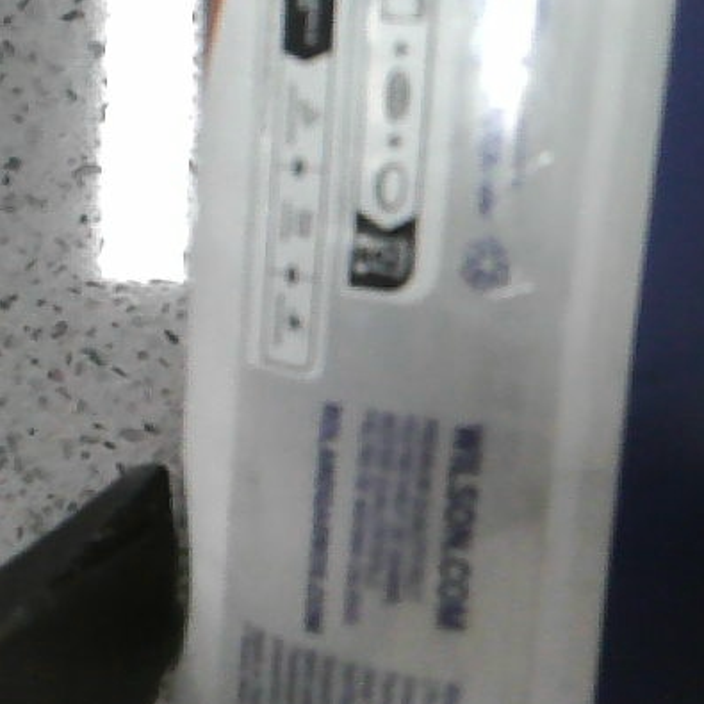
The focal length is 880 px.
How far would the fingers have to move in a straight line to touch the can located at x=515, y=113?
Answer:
2.5 inches.
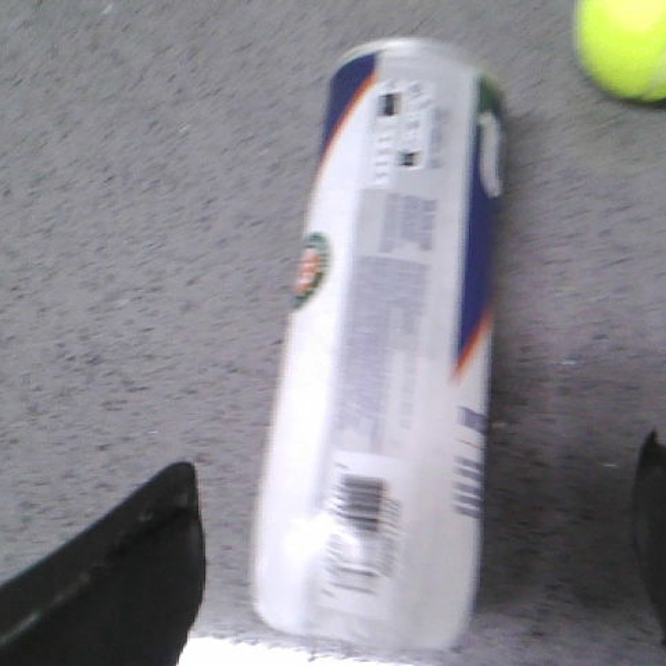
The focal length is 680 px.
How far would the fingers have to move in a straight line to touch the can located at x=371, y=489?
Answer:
3.6 inches.
